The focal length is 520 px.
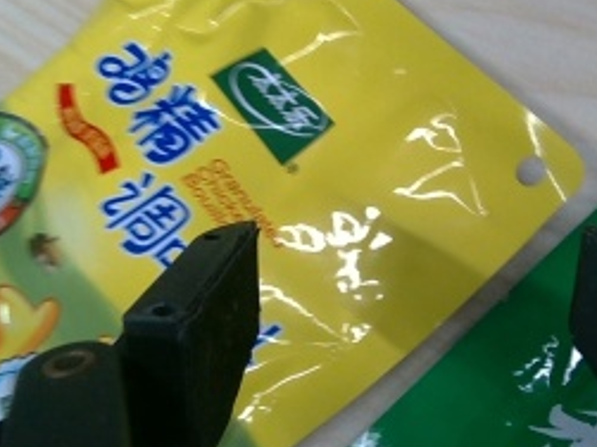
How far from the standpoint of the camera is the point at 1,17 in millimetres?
208

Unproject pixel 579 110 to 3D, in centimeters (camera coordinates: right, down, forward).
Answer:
(7.7, -3.1, 13.2)

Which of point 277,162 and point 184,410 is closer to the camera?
point 184,410

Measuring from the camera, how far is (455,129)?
0.128 meters

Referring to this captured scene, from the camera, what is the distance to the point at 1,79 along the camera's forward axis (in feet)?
0.662

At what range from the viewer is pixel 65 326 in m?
0.145

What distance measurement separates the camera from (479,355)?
4.83 inches

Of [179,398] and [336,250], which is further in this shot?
[336,250]

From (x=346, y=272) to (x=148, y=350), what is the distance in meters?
0.071

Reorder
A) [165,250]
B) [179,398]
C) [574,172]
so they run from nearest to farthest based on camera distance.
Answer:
[179,398]
[574,172]
[165,250]

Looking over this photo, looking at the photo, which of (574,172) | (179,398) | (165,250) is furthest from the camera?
(165,250)

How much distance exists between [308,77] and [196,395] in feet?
0.335

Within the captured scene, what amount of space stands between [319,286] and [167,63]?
0.081 meters

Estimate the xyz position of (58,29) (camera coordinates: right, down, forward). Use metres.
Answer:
(-0.086, -0.070, 0.198)

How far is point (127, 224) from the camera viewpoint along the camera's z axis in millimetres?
147

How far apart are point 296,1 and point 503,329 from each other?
111 mm

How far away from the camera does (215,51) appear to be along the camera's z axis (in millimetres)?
153

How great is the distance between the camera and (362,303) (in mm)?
129

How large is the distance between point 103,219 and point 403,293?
8.4 cm

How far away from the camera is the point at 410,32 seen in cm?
14.0

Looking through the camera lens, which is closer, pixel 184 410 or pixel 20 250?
pixel 184 410

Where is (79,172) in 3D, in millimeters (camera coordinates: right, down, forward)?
(-61, -15, 156)

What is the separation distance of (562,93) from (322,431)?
0.113 meters
